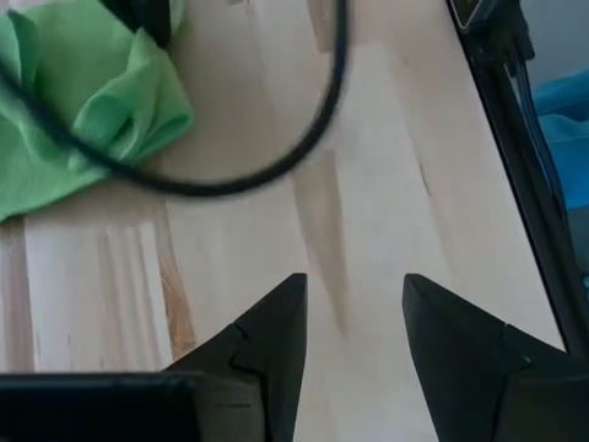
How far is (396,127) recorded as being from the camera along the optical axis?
0.26m

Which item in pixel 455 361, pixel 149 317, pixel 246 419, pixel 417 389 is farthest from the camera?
pixel 149 317

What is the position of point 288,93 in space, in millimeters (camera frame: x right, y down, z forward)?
(-3, -87, 273)

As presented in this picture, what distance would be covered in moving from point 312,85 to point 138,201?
0.14 meters

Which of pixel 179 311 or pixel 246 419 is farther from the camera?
pixel 179 311

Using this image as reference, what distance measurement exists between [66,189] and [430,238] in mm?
240

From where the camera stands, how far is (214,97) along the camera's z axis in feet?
0.92

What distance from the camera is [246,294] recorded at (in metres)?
0.26

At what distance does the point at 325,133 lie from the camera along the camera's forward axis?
0.870 feet

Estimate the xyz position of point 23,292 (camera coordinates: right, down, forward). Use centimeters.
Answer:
(-17.9, 4.8, 27.6)

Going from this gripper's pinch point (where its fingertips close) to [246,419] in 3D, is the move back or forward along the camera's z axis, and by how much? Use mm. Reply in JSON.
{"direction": "back", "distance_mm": 59}

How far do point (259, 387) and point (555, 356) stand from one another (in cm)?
4.6

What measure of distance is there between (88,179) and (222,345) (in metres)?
0.24

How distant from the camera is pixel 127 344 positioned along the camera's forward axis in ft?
0.86

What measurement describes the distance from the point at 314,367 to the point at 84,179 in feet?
0.64

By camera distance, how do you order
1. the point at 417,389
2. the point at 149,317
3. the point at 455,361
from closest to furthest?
the point at 455,361, the point at 417,389, the point at 149,317

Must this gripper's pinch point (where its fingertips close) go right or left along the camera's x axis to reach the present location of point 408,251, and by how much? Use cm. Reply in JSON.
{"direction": "right", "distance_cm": 5.3}

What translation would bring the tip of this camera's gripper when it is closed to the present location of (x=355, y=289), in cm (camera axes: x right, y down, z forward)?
(2.0, 2.2, 13.8)

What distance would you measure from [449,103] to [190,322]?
0.22m

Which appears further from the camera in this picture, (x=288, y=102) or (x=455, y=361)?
(x=288, y=102)

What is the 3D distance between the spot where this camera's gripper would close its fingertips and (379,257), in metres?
0.14

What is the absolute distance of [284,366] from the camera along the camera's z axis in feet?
0.23

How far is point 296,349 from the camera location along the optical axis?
0.275ft

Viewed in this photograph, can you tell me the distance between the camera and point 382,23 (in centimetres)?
27.2

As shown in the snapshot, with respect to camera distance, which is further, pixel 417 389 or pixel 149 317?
pixel 149 317

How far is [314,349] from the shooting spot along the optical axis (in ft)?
0.80

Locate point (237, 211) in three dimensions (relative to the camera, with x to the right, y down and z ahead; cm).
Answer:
(-3.7, -0.6, 26.5)
